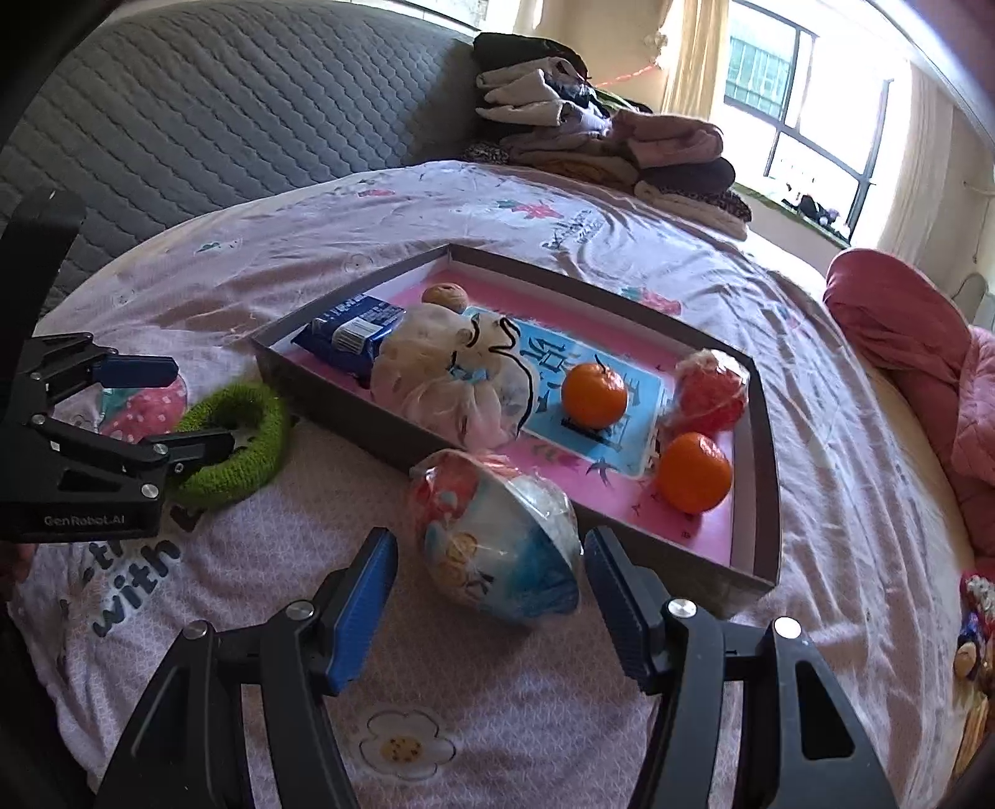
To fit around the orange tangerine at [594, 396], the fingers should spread 37 mm.
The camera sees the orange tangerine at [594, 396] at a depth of 200 mm.
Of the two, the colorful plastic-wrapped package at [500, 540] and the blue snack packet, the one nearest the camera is the colorful plastic-wrapped package.
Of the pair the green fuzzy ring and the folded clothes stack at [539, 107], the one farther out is the folded clothes stack.
